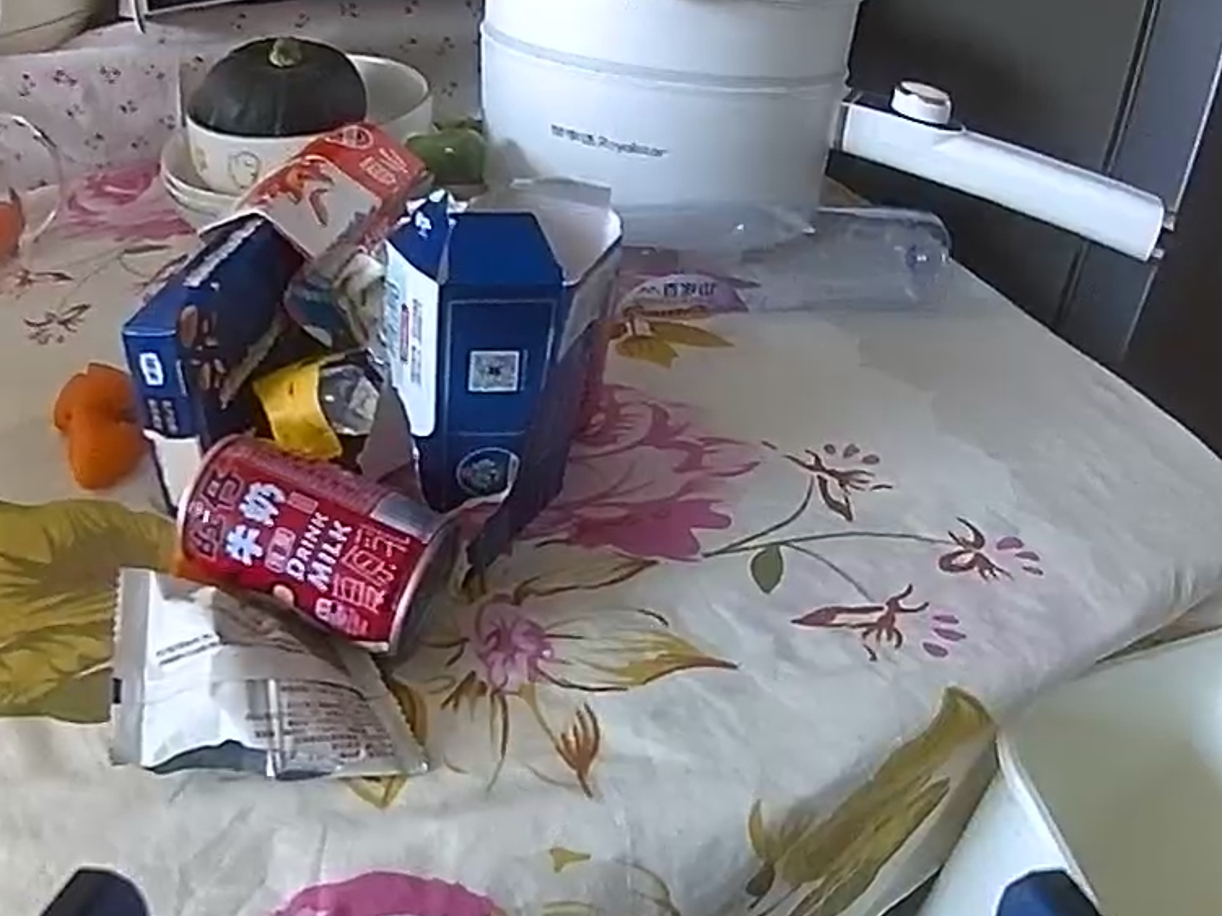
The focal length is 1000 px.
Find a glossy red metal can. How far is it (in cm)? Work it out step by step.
Position in the image: (316, 544)
Edge pixels: (285, 604), (344, 470)
Apparent span = √((344 - 285)² + (604 - 470)²) = 146 px
Real span ≈ 4.7 cm
Distance from the camera = focal length · real span / apparent span = 1000 · 4.7 / 146 = 32.2 cm
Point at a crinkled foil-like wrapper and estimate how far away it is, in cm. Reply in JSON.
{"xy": [253, 695], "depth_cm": 29.1}
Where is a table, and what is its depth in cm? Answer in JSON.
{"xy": [855, 614], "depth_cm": 36.3}
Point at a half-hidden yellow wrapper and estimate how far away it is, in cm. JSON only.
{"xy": [298, 394], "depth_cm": 35.0}
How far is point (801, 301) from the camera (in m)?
0.523
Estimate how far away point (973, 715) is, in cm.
33.7
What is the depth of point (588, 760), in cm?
31.1
